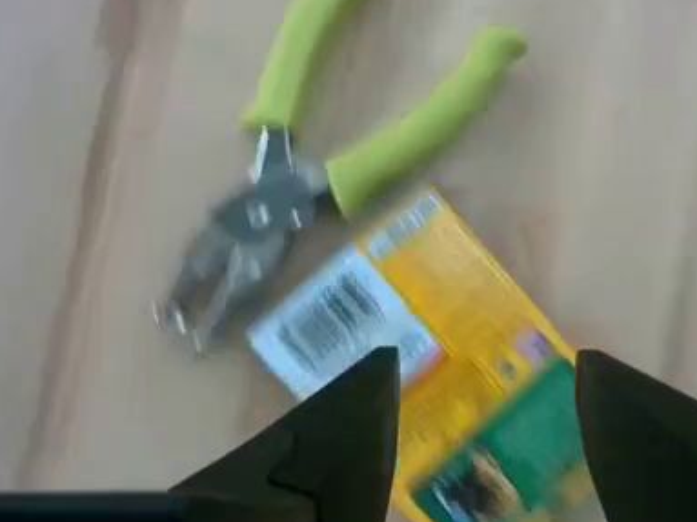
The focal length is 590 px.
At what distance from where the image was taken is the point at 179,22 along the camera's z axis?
18.9cm

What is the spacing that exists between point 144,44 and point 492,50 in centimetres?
10.5

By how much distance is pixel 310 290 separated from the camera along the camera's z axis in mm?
170

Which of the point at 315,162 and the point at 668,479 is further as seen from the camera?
the point at 315,162

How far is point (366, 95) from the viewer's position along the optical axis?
0.18 metres

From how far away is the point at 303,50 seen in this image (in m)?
0.17

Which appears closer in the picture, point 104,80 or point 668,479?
point 668,479

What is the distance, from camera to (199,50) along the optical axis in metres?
0.19

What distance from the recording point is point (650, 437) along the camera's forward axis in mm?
71

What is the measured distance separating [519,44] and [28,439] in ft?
0.60

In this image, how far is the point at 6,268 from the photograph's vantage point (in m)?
0.19

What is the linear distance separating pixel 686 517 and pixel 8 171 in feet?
0.64

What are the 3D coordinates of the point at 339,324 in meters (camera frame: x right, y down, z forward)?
(-0.002, 0.018, 0.169)

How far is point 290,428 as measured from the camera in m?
0.07

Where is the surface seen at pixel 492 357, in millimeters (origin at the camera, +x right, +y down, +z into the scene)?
(43, 29, 170)

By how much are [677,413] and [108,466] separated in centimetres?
16.3

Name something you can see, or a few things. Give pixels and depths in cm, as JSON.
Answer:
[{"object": "flat yellow pack", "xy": [466, 390], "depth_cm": 16.9}]
